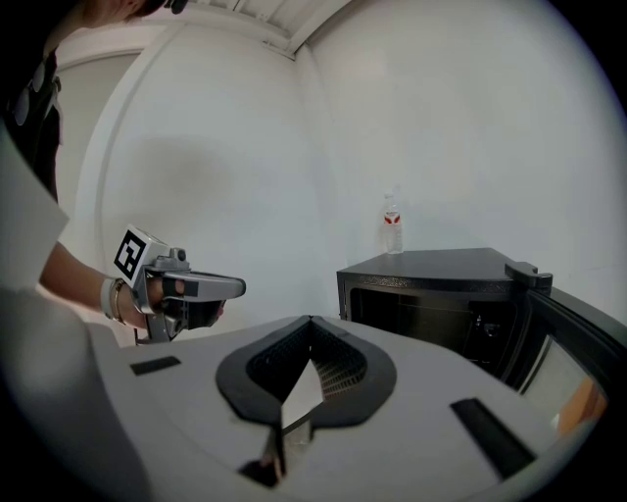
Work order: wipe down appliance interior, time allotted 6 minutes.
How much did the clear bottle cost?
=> I can't tell from the photo.
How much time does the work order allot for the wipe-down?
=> 6 minutes
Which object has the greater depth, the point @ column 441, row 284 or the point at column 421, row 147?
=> the point at column 421, row 147
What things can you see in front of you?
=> I can see a clear plastic bottle, a dark box-shaped appliance with its door open, a person's arm with a hand-held gripper, and white walls.
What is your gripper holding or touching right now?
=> Possibly a thin white piece between its jaws; I can't tell what it is.
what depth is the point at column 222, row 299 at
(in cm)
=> around 16.3 cm
